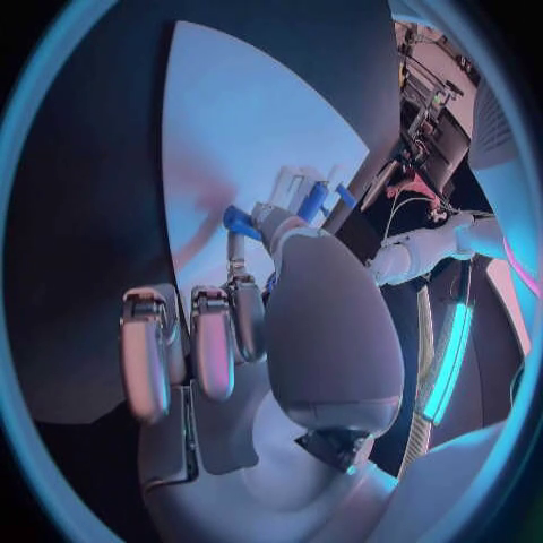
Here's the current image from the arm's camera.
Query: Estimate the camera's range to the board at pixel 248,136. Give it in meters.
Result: 0.089
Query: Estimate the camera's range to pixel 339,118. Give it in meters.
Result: 0.129
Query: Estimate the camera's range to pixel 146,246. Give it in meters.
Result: 0.089
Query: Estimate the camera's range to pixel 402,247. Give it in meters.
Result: 0.316
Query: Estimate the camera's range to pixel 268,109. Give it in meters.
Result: 0.082
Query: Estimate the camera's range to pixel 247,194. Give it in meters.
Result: 0.129
